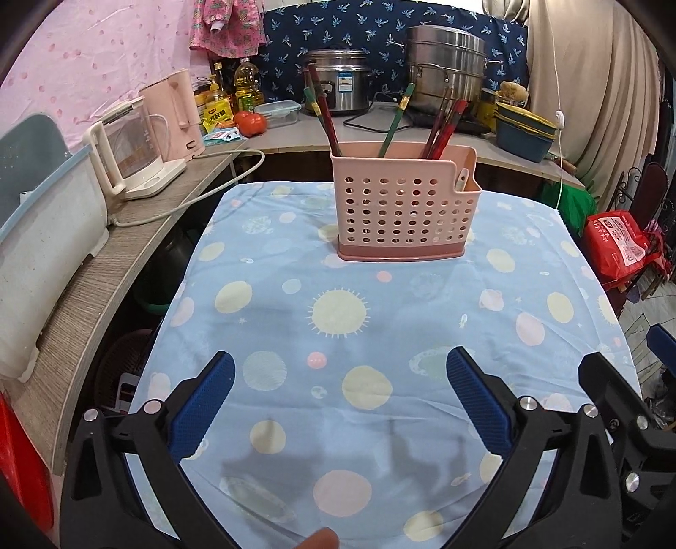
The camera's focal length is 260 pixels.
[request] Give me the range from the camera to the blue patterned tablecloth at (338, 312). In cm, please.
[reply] 29.6
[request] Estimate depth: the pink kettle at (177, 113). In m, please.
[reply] 0.445
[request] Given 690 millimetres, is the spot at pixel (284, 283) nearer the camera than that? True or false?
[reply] true
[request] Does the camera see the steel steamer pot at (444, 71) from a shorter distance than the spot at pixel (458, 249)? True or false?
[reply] false
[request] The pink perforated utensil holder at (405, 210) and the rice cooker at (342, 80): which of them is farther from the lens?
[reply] rice cooker
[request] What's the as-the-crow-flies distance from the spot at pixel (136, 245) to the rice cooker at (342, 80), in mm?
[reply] 786
